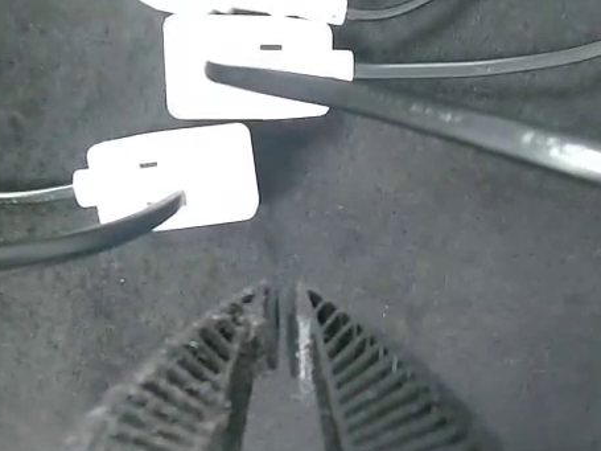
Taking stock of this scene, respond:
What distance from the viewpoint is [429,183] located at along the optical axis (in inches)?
8.20

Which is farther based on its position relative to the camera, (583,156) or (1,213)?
(1,213)

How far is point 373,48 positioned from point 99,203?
0.101 metres

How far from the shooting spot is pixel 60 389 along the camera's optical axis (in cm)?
22.1

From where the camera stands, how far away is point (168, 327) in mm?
217

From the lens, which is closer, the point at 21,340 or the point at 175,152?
the point at 175,152

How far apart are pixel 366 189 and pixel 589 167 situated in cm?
14.0

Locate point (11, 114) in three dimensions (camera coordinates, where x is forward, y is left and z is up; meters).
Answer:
(0.198, 0.093, 0.036)

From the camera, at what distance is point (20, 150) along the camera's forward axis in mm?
201

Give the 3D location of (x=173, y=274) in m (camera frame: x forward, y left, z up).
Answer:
(0.213, 0.045, -0.017)

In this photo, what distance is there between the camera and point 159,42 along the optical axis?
0.194 meters

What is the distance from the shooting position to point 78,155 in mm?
201

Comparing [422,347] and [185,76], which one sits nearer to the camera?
[185,76]

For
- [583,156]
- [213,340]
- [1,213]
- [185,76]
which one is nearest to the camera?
[583,156]

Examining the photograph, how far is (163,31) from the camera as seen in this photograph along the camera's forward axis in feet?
0.634

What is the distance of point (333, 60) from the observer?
7.18 inches

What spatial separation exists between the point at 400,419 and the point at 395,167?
126 millimetres

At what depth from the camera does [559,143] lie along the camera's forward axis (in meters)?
0.071

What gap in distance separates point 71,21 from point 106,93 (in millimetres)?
24

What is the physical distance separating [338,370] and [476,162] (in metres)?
0.127

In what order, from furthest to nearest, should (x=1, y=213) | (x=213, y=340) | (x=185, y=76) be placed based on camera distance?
(x=1, y=213), (x=185, y=76), (x=213, y=340)

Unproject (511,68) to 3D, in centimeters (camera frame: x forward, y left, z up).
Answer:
(19.9, -7.1, 5.3)

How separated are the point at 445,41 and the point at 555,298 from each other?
102 mm
